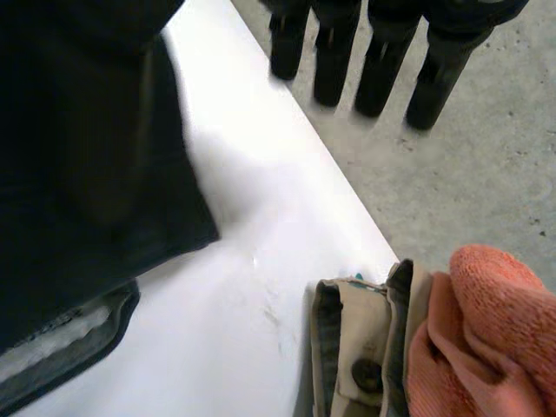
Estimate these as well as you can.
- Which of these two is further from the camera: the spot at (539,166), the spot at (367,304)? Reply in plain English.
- The spot at (539,166), it's more distant.
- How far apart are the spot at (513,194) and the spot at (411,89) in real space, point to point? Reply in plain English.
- They're about 0.220 meters apart.
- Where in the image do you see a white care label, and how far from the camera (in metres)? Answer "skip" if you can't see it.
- skip
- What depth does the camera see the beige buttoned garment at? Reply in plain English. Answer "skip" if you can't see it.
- 0.211 meters from the camera.
